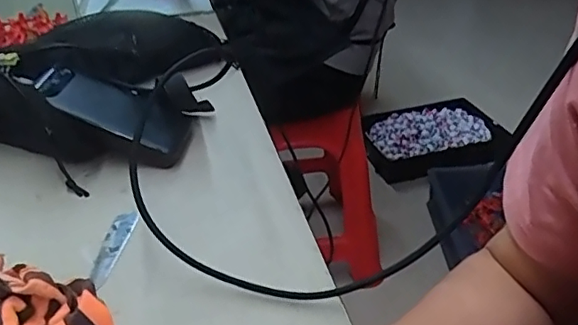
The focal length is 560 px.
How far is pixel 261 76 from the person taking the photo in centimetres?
104.4

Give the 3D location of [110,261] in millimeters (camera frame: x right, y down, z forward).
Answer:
(-145, 80, 454)

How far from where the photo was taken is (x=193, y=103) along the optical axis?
634 millimetres

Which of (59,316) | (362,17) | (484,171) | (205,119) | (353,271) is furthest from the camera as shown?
(484,171)

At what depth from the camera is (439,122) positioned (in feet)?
6.035

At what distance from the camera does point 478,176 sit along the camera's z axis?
1672 millimetres

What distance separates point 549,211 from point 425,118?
61.83 inches

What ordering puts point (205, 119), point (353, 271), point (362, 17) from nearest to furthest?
point (205, 119) < point (362, 17) < point (353, 271)

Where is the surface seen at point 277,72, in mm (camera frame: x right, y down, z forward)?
(-21, -168, 1046)

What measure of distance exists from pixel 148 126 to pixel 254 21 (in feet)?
1.935

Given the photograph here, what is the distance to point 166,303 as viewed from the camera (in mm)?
410

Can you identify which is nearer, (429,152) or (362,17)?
(362,17)

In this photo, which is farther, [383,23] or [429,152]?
[429,152]

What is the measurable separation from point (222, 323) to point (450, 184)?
1.344 meters

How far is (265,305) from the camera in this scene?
15.69 inches

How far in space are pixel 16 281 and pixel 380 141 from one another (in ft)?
4.940

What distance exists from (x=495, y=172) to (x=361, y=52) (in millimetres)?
788

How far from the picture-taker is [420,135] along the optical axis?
180.5 cm

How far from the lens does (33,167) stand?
58.3 centimetres

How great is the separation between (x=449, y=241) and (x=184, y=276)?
1192 millimetres

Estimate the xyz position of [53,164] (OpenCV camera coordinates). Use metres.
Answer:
(-0.243, 0.003, 0.578)

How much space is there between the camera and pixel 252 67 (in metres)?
1.054

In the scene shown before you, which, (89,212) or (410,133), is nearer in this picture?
(89,212)
